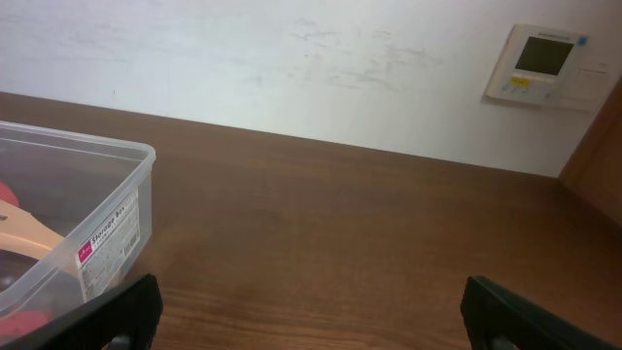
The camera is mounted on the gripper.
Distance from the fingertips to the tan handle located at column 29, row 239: 11.1 in.
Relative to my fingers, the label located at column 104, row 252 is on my left.
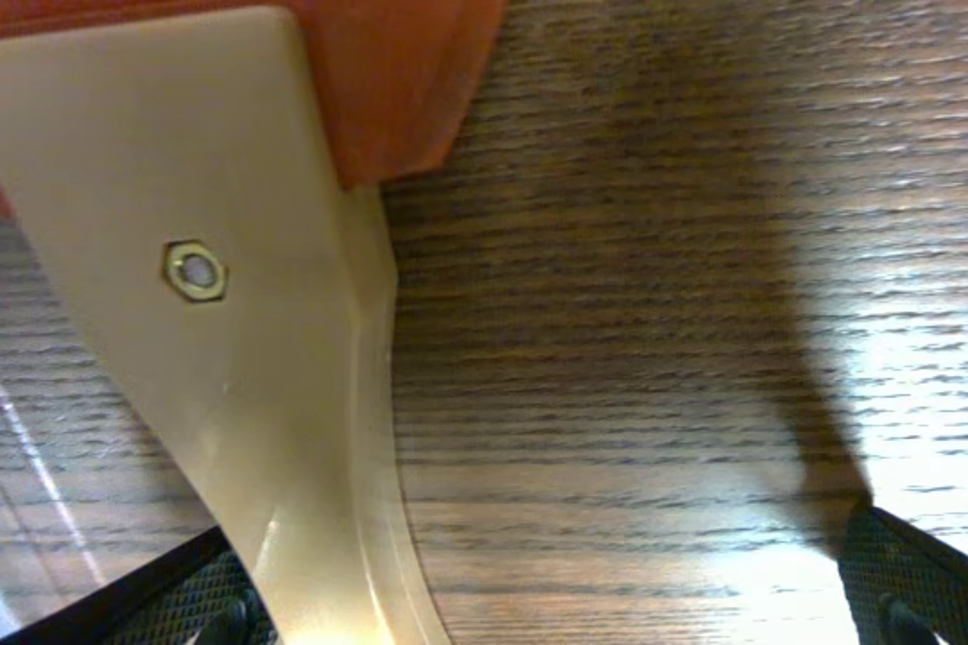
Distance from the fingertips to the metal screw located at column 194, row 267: 2.6 in.
